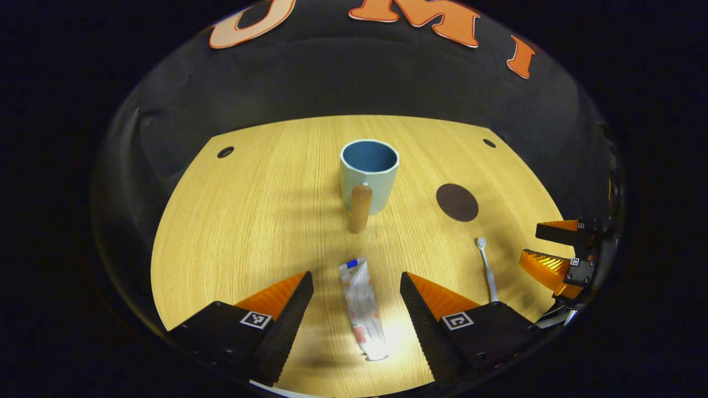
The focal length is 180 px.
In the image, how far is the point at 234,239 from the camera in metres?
0.23

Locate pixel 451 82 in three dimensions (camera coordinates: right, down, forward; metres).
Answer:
(0.336, -0.467, 0.397)

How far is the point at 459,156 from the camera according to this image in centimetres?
39.4

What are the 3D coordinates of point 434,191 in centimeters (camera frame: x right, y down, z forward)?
(15.4, -2.4, 31.0)

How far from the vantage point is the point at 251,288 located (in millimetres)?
189

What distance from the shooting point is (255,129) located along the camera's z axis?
1.565ft

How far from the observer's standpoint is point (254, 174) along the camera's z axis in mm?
326

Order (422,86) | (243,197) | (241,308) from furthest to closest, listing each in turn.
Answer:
(422,86)
(243,197)
(241,308)

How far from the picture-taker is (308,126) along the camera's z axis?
0.46 meters

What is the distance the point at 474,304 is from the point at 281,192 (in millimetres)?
317

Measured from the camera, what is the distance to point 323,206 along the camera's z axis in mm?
282

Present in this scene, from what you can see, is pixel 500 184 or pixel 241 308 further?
pixel 500 184

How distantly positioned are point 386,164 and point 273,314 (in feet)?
0.82

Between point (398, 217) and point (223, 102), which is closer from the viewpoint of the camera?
point (398, 217)

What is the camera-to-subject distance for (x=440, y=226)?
25.9 cm

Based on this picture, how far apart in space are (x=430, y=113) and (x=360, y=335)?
2.359 ft

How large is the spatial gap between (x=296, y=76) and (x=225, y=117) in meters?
0.31

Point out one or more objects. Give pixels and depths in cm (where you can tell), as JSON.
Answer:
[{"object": "toothpaste", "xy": [364, 307]}, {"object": "cup", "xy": [369, 168]}, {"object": "counter", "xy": [249, 210], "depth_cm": 26.9}]
